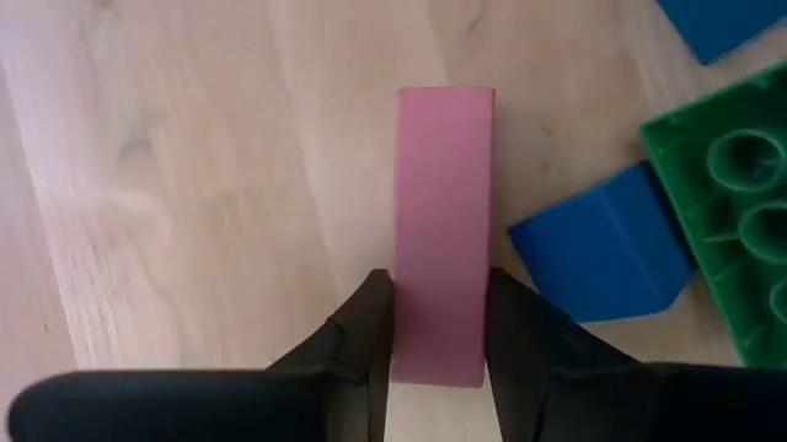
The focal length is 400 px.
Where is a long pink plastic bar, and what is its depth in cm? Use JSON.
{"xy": [444, 227], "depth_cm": 9.0}
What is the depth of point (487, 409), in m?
0.101
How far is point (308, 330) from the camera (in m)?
0.108
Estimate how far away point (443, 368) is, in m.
0.093
